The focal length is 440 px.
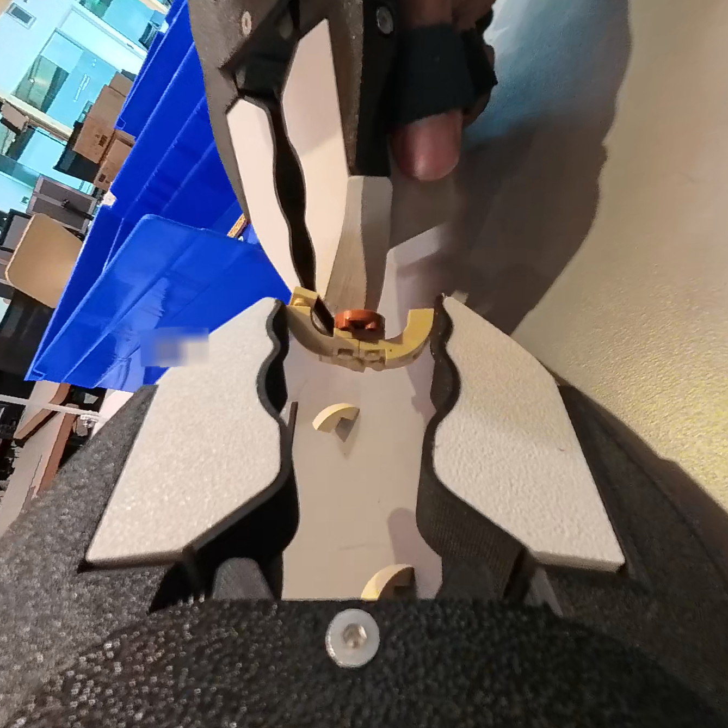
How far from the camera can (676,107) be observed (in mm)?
137

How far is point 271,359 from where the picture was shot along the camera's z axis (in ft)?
0.32

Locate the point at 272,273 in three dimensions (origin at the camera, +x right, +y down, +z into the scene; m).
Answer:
(-0.053, -0.053, 0.249)

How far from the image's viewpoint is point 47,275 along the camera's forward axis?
169.9 centimetres

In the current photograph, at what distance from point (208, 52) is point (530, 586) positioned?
182 millimetres

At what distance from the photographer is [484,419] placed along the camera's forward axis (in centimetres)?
8.5

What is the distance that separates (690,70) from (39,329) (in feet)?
8.73

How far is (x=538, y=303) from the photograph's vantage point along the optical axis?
0.499ft

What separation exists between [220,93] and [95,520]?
0.15m

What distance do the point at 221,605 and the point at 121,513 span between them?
25 mm

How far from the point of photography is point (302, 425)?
0.23 m

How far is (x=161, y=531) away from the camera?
0.214ft

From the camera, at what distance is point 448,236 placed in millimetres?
196

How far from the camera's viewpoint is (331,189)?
124 millimetres

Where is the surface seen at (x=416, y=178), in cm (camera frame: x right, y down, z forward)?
(1.6, -5.9, 13.3)

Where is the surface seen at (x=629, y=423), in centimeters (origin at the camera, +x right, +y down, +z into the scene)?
(7.2, 1.5, 12.0)
